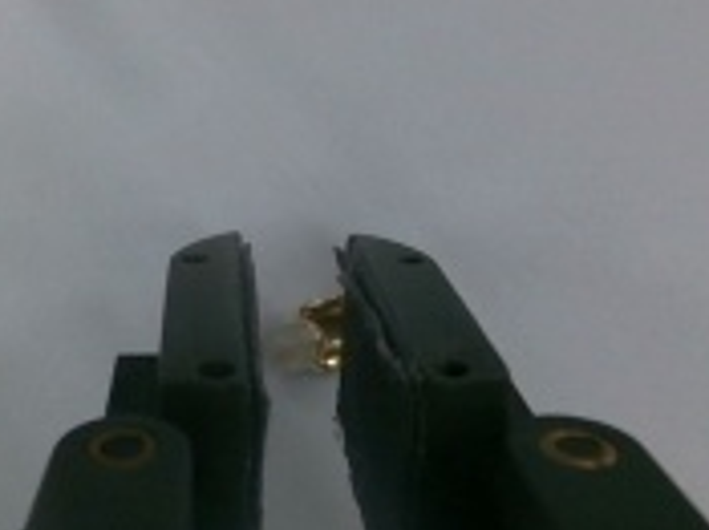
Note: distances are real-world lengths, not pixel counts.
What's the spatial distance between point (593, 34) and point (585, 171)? 1.8 cm
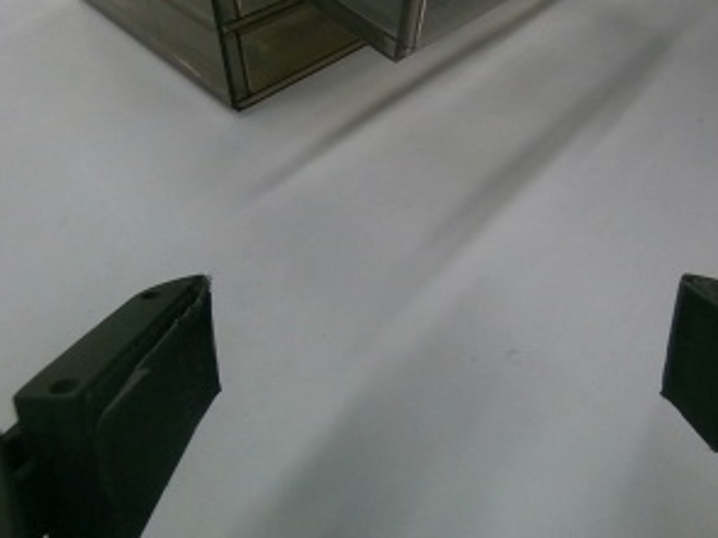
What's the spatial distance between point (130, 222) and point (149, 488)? 13.5 cm
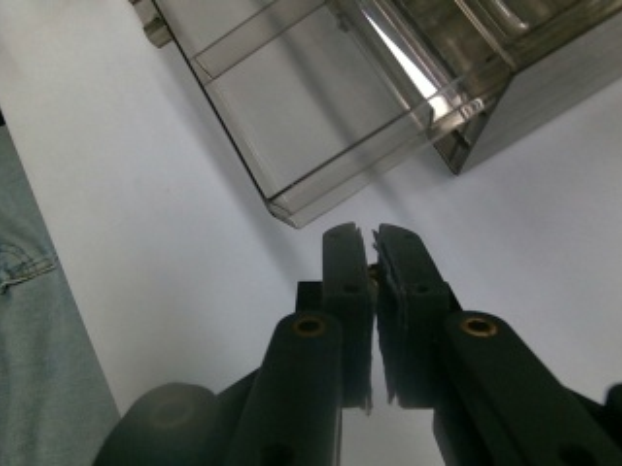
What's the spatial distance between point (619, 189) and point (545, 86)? 9.2 cm
